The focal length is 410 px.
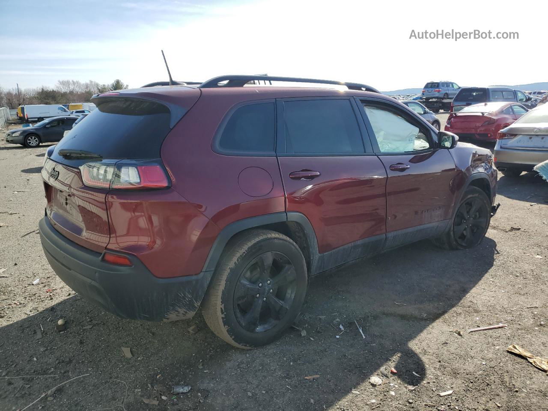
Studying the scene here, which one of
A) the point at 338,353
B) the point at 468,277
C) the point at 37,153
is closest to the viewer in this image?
the point at 338,353

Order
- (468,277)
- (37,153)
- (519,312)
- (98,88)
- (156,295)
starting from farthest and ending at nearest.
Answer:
(98,88)
(37,153)
(468,277)
(519,312)
(156,295)

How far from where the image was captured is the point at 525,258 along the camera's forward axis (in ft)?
15.1

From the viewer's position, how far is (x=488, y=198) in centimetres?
495

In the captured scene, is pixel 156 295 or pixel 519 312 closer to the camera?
pixel 156 295

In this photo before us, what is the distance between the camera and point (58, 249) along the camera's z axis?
2791 mm

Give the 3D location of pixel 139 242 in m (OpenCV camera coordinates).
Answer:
(-0.78, 0.21, 2.40)

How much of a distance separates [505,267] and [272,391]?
122 inches

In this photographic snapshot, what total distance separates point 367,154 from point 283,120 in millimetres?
896

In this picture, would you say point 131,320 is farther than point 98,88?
No

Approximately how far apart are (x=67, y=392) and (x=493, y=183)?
4847mm

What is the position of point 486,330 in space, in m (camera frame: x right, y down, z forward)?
(1.65, 0.97, 3.21)

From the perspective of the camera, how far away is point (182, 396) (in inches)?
99.1

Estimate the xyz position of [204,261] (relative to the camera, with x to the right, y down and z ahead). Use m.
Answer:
(-0.43, 0.35, 2.57)

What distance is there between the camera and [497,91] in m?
18.8

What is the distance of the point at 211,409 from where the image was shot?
241 cm

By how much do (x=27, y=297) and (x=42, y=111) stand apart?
43.2 m

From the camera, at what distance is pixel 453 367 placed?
278 cm

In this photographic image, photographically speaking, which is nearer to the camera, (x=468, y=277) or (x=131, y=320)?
(x=131, y=320)

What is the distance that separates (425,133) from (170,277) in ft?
9.90

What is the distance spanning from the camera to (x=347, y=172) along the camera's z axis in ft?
10.9

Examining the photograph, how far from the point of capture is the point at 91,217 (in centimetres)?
254

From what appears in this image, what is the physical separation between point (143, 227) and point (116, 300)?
18.8 inches
